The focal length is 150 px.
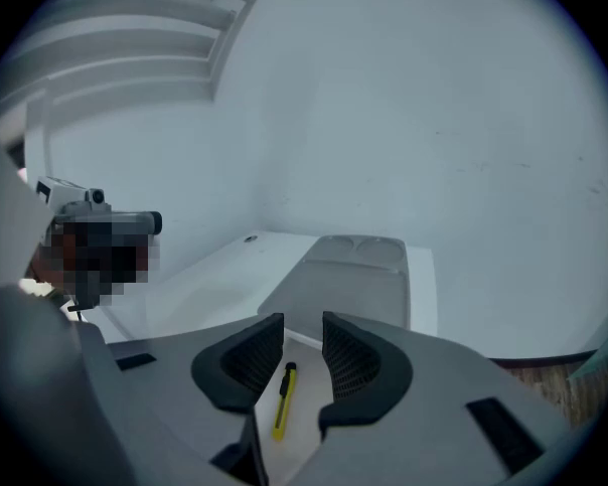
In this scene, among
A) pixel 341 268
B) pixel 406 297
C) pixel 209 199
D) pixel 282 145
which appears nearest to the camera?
pixel 406 297

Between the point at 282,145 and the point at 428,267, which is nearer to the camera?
the point at 428,267

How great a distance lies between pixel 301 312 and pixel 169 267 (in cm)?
83.5

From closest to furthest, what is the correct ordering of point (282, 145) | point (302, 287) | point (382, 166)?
point (302, 287), point (382, 166), point (282, 145)

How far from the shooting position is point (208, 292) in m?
0.40

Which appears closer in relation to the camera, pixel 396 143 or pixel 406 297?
pixel 406 297

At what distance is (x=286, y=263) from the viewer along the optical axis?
0.47 m

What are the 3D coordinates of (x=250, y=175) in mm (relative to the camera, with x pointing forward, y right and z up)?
(743, -288, 357)

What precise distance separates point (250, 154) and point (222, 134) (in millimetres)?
287

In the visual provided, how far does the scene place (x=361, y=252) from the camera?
0.28 meters

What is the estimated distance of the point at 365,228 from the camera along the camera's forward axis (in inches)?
20.73

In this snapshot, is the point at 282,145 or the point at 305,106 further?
the point at 282,145

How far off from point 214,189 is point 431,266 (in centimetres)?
104.0

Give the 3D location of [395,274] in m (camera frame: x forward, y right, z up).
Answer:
(0.212, 0.140, -0.049)

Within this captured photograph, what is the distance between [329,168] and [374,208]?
0.21 m

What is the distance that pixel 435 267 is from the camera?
0.42m

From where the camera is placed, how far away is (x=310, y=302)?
7.97 inches

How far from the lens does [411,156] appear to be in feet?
1.11

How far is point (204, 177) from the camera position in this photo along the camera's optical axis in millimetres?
732

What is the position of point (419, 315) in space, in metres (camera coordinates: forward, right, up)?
(0.223, 0.209, -0.134)

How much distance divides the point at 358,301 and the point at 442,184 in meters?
0.42

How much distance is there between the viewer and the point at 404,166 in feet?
1.19

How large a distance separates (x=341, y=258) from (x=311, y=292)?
95 mm
